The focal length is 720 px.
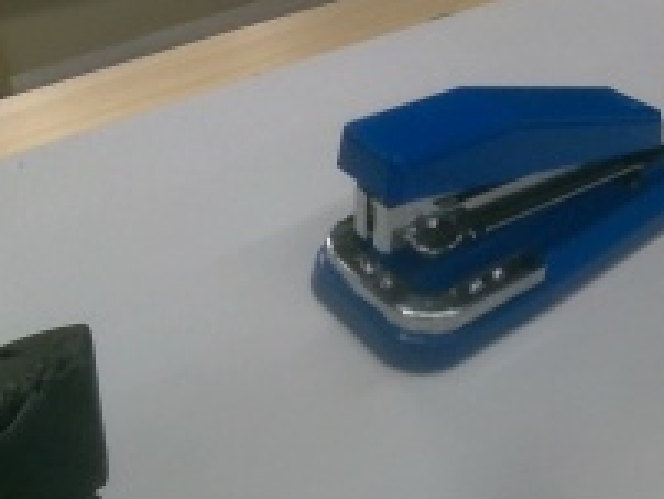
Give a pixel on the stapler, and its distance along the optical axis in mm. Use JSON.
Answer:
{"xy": [507, 216], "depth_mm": 203}

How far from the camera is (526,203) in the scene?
208 mm

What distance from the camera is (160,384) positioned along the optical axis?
191 millimetres

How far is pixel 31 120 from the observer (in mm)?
356

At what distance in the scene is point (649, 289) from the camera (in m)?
0.213

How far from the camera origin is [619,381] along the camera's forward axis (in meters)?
0.185

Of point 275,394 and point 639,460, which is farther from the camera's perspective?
point 275,394

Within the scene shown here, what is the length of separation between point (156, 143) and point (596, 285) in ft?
0.576

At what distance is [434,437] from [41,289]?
0.427ft

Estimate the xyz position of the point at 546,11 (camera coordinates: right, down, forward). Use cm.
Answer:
(11.4, -12.5, 38.7)

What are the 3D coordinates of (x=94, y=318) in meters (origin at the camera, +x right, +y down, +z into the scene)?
(-0.070, 0.021, 0.212)

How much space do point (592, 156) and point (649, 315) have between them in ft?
0.163

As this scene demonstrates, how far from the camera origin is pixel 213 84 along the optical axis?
1.265 ft

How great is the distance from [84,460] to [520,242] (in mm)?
150

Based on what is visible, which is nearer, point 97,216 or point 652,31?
point 97,216

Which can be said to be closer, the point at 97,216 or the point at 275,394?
the point at 275,394

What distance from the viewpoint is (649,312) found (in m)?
0.205

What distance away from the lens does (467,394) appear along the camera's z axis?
0.603 feet
